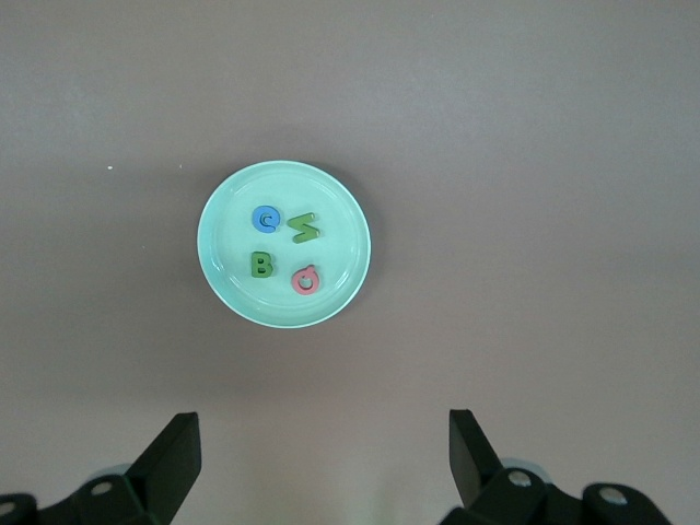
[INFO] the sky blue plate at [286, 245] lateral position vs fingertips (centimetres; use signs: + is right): -6.5
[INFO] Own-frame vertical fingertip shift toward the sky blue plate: up
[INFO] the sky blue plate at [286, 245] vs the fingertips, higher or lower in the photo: higher
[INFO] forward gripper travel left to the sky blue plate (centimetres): 34.8
